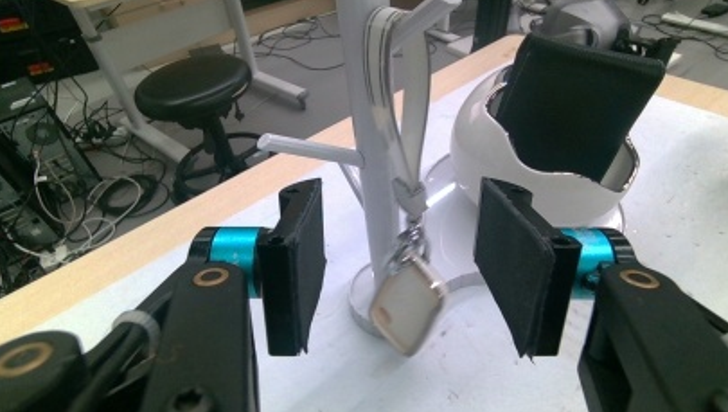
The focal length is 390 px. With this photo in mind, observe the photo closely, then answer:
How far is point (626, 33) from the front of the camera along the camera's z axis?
166.1 cm

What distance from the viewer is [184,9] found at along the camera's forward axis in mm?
1575

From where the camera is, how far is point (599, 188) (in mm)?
236

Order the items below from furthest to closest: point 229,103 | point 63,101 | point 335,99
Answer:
point 63,101 > point 335,99 > point 229,103

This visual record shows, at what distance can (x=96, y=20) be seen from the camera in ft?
4.437

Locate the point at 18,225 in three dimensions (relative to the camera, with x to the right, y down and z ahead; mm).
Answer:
(-1038, 59, 1171)

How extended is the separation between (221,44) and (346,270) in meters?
2.227

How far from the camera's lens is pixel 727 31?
214.5cm

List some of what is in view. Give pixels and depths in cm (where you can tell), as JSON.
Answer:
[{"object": "key tag", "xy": [408, 304]}, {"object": "white stand", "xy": [372, 171], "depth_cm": 18.9}]

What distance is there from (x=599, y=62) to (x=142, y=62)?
5.719 feet

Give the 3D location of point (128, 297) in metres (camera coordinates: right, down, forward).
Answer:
(-0.186, 0.072, 0.307)

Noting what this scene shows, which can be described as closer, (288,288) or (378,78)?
(288,288)

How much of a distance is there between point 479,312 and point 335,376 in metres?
0.109

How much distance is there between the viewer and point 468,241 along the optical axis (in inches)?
12.01

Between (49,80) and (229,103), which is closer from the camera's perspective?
(229,103)

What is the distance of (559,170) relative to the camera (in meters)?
0.282

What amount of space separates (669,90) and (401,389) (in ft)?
1.652

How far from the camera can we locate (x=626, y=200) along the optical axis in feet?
1.130
